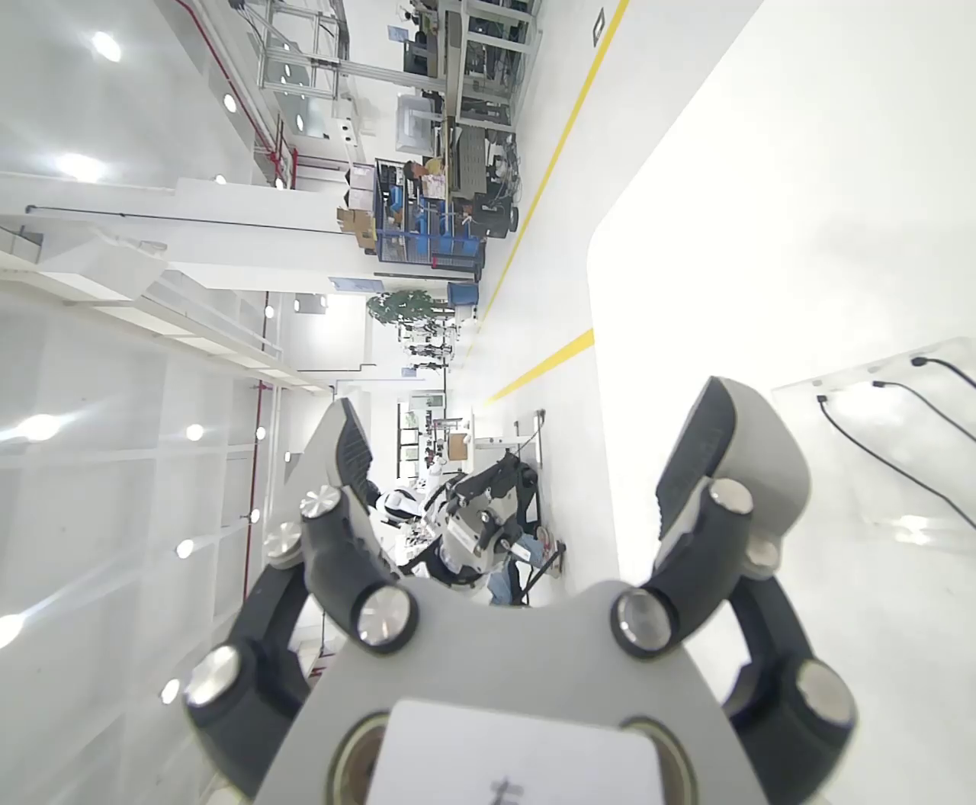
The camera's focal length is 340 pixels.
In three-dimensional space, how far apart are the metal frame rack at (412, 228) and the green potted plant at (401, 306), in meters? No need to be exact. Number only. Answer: 1.34
